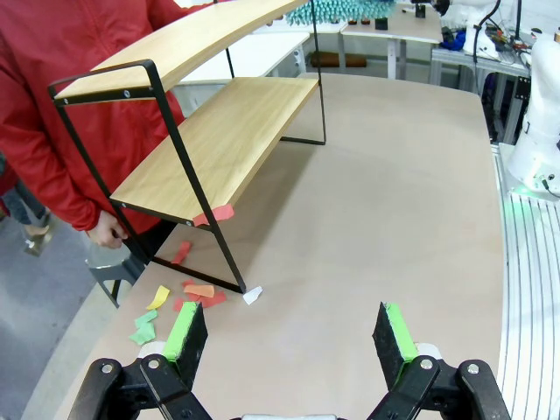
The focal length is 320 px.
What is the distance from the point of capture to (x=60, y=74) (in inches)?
17.44

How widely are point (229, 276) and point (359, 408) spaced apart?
0.28m

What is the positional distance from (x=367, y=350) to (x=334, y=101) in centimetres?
68.4

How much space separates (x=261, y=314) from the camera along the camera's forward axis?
454 millimetres

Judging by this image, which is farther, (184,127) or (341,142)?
(341,142)

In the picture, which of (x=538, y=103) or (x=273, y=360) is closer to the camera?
(x=273, y=360)

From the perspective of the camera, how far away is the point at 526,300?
51.6 centimetres

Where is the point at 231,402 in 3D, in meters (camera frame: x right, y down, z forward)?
(-0.069, 0.247, 0.368)

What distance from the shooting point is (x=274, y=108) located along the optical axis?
534 mm

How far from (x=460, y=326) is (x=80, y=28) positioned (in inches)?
32.44

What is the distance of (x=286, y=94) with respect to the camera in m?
0.57

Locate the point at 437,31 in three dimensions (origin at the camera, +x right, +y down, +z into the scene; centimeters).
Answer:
(97.2, -117.1, 161.2)

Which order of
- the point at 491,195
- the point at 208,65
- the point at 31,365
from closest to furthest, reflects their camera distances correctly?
1. the point at 491,195
2. the point at 208,65
3. the point at 31,365

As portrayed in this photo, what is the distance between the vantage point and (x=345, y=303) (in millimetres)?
447

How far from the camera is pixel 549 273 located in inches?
21.18

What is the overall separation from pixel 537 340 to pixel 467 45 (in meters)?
1.71

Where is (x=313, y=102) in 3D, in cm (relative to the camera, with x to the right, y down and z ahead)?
(8.5, -31.9, 85.8)

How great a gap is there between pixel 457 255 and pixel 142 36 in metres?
0.75

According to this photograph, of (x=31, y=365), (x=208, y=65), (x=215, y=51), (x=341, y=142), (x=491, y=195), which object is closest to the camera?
(x=215, y=51)

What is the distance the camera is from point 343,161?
0.66 metres

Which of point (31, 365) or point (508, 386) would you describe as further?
point (31, 365)

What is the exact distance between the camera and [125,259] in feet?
3.81

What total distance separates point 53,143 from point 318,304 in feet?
1.97
